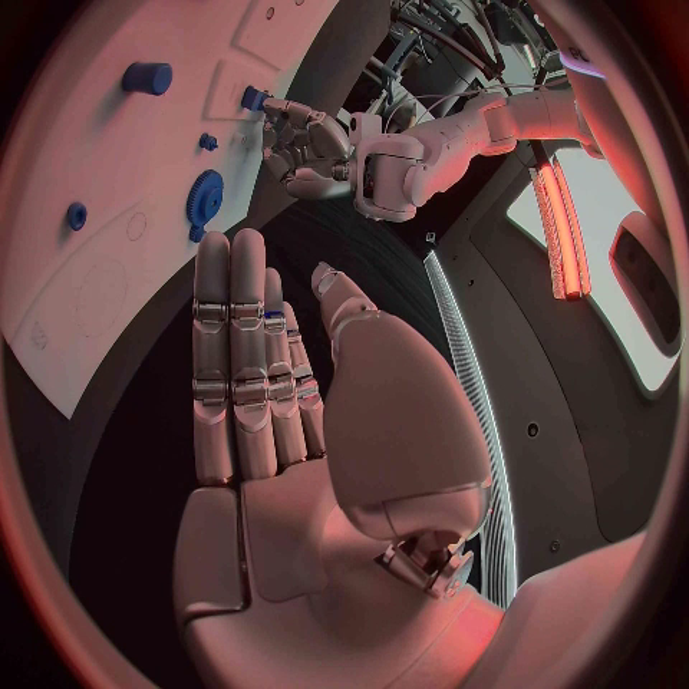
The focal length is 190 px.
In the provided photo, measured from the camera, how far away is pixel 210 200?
16.2 centimetres

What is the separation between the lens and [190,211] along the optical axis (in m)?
0.149

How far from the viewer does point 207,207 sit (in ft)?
0.536

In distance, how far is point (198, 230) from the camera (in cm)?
17.4
